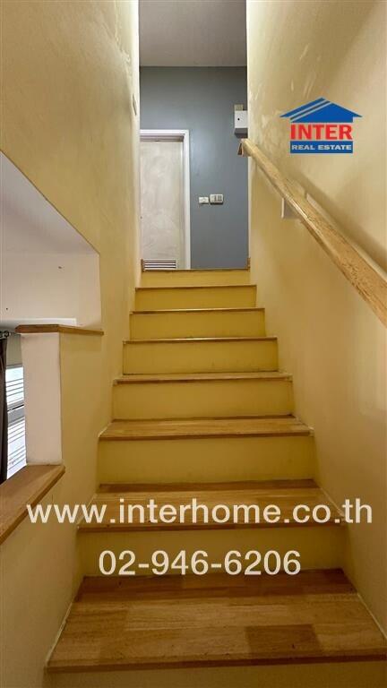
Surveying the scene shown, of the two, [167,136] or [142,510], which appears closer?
[142,510]

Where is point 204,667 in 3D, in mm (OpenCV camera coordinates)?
(30, 873, 956)

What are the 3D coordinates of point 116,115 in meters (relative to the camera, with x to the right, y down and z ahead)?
(-0.42, -1.27, 1.97)

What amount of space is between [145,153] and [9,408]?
3.44m

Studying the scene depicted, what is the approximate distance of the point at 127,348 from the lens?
2061 mm

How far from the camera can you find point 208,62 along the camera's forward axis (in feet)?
13.8

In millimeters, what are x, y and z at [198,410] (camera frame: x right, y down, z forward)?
(24, 332, 1763)

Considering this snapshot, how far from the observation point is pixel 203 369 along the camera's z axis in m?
2.06

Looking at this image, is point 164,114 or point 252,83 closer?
point 252,83

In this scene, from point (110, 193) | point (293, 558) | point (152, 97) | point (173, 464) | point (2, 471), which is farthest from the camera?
point (152, 97)

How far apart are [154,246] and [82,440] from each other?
11.7ft

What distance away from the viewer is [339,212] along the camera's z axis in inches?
47.8

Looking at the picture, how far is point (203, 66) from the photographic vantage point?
4270mm

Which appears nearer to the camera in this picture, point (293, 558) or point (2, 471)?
point (293, 558)

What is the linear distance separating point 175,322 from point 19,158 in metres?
1.57

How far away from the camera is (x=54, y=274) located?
1.56 meters

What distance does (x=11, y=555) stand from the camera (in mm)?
798

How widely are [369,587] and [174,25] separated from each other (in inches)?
196

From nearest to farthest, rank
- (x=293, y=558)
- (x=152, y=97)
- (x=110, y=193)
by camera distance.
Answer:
(x=293, y=558)
(x=110, y=193)
(x=152, y=97)

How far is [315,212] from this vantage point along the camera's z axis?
1204mm

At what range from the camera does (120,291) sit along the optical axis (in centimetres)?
203

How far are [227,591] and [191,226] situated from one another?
3923 mm

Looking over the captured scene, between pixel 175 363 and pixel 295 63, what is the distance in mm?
1576
